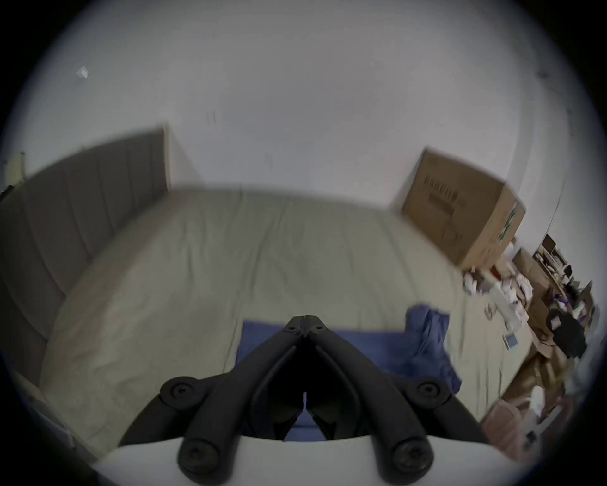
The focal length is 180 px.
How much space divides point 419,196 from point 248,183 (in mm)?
1057

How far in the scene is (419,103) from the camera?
0.705m

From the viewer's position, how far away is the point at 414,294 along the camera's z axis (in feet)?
1.532

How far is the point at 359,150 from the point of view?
881mm

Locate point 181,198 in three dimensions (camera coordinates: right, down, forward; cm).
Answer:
(-59.2, -21.9, 72.3)

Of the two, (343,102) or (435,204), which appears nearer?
(343,102)

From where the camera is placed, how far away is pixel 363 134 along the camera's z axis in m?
0.827

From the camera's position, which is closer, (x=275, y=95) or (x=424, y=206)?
(x=275, y=95)

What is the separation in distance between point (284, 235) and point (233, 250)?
181 millimetres

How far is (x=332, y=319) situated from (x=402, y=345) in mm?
178

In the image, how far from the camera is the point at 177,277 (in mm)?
368

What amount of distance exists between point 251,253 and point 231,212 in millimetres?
279

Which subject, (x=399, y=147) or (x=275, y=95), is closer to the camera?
(x=275, y=95)

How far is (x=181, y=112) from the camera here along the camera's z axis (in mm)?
624

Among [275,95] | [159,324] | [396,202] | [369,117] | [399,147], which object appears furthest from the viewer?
[396,202]

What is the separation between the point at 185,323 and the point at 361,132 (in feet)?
3.545

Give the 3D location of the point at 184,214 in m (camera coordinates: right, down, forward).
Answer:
(-0.473, -0.119, 0.610)

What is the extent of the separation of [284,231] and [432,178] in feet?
3.099

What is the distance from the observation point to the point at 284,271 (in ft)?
1.501

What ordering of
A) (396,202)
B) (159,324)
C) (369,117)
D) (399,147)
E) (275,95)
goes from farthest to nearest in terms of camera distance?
(396,202) > (399,147) > (369,117) > (275,95) > (159,324)

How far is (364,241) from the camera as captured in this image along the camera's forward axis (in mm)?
663

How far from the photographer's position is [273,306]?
365mm

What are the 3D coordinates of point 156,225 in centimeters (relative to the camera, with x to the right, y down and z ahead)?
(-54.4, -7.0, 52.1)
